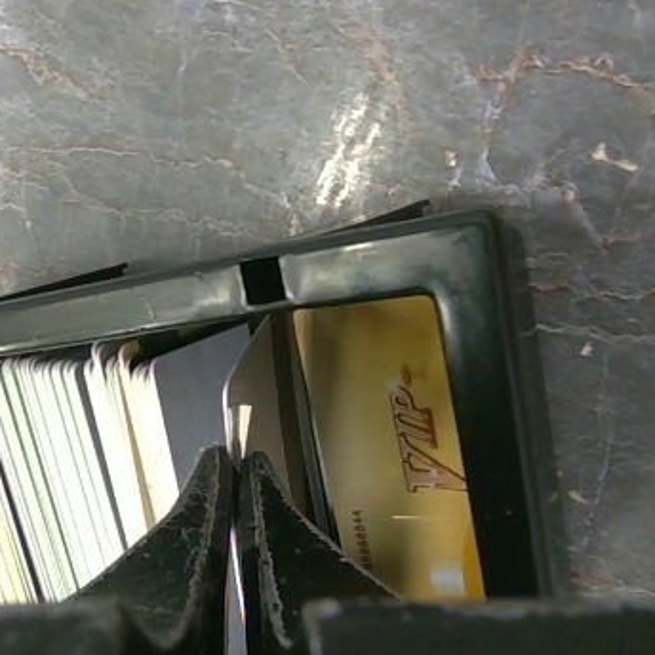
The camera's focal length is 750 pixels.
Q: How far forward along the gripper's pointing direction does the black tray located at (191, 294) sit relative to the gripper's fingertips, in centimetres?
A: Approx. 0.6 cm.
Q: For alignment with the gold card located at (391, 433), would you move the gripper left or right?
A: Right.
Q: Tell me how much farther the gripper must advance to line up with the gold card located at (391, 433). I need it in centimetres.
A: Approx. 2.7 cm.
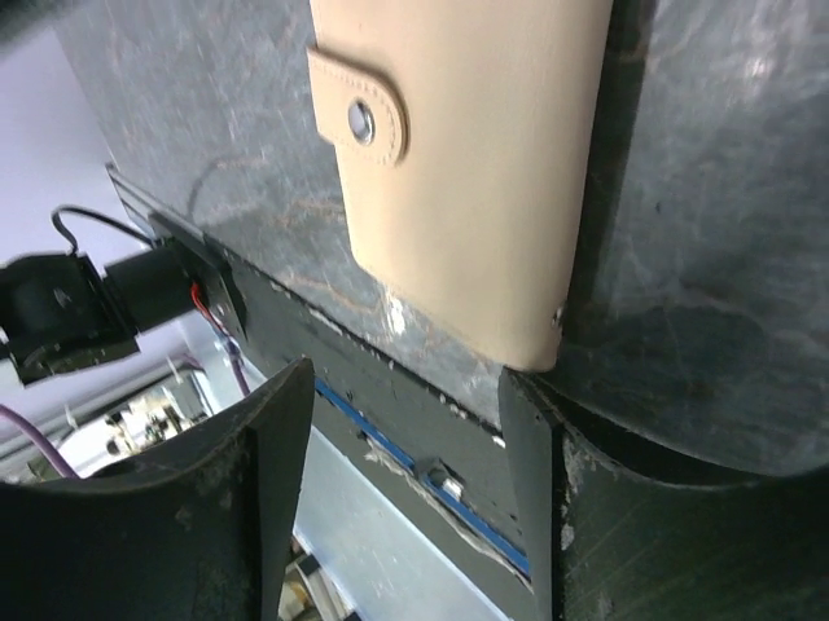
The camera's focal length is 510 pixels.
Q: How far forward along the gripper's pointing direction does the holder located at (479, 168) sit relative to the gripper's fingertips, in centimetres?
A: Approx. 0.5 cm.
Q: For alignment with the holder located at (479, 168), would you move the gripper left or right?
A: Right.
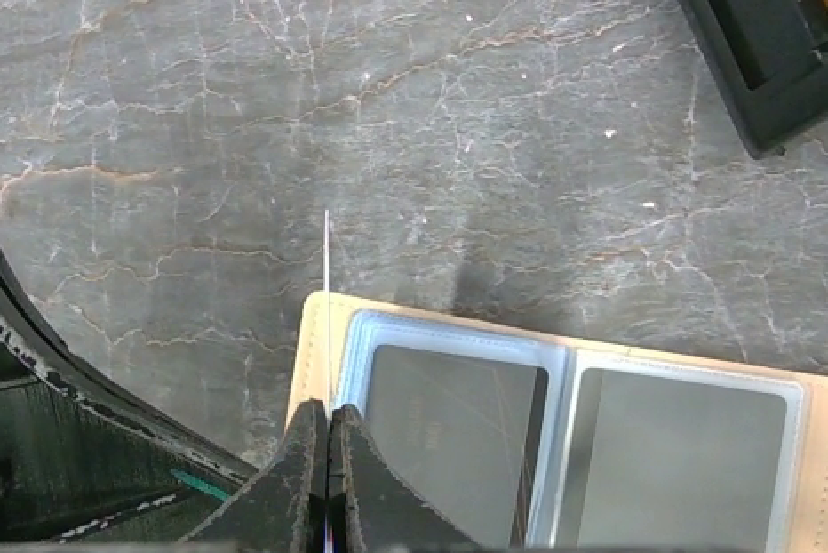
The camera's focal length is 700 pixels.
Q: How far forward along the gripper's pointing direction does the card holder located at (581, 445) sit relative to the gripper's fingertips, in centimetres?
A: Approx. 2.7 cm.
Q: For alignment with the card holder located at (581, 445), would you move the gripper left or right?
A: Right.
